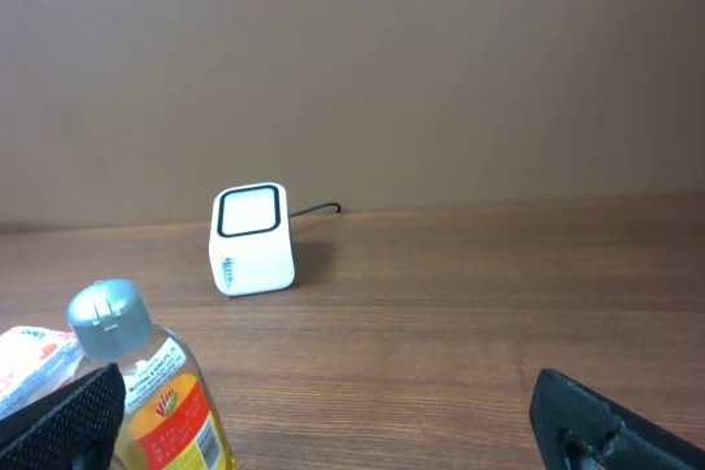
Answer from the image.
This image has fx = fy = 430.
Tell me whether the bottle is left or right of the end effector.
=> Left.
I'm aiming for the white-faced barcode scanner: left or right from here?
=> Left.
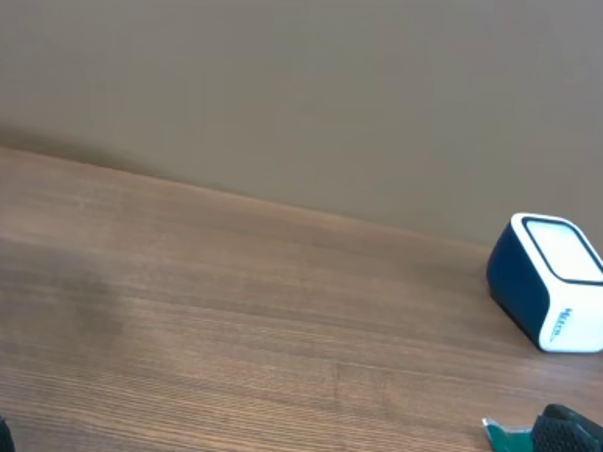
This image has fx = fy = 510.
Tell me whether the white-faced barcode scanner is left or right of the end effector.
=> Right.
